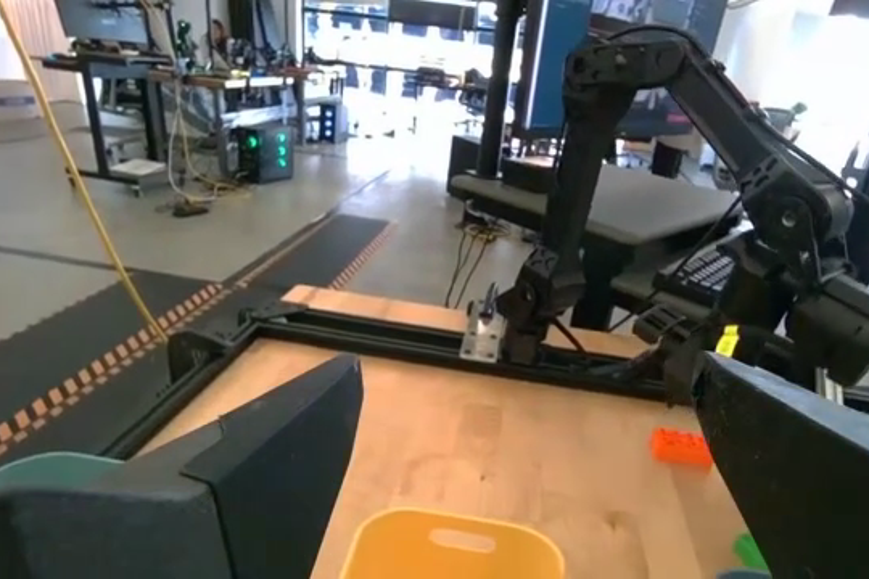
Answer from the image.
To bring the fingertips to the yellow bin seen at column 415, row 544, the gripper must move 5 cm to the left, 25 cm down and 20 cm forward.
